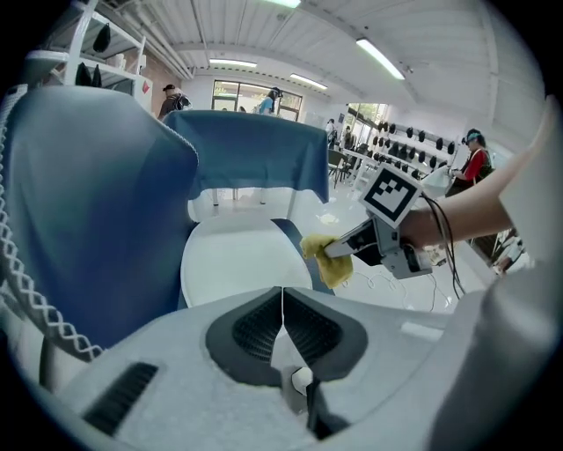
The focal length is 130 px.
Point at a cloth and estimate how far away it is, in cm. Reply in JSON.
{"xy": [327, 260], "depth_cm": 25.4}
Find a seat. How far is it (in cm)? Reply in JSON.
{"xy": [238, 265], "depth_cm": 30.9}
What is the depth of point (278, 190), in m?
1.84
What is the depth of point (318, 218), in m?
1.45
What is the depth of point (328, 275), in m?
0.25
